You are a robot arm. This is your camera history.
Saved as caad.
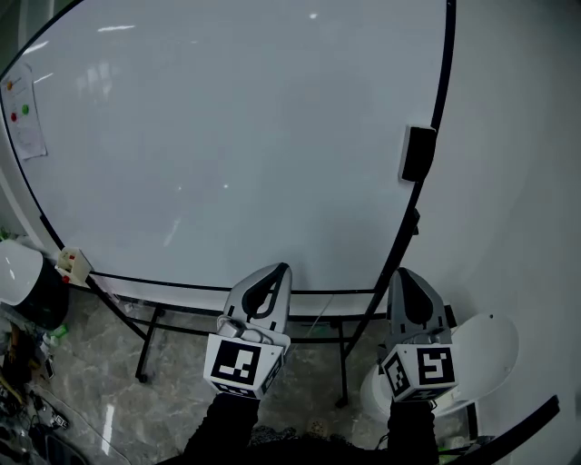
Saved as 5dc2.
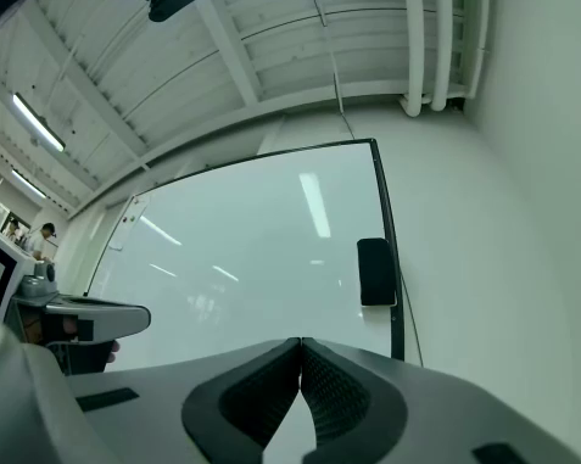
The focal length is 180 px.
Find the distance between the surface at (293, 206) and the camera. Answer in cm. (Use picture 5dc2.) about 43.5 cm
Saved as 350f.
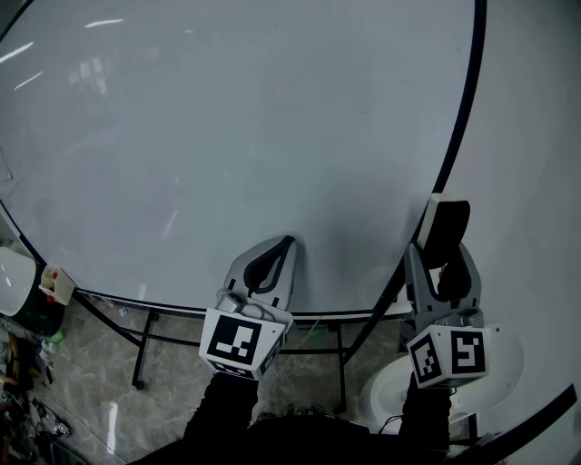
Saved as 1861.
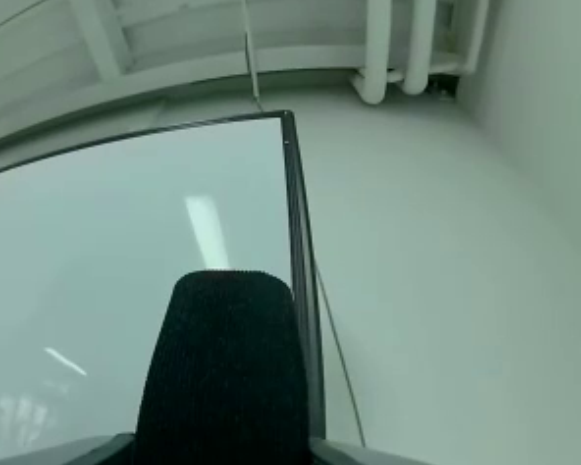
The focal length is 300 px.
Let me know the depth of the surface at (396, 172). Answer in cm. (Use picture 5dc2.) about 83.7 cm
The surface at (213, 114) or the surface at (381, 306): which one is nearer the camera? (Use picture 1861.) the surface at (381, 306)
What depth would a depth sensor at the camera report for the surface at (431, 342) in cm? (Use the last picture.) about 57.3 cm
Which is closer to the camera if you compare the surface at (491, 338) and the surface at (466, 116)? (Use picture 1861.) the surface at (491, 338)
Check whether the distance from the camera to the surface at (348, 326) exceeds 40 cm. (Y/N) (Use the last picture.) Y
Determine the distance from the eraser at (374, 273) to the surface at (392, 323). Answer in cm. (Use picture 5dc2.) about 8.4 cm
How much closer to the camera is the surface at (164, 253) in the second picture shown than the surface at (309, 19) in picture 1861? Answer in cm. 88.1 cm
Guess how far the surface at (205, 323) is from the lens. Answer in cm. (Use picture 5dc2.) about 34.0 cm
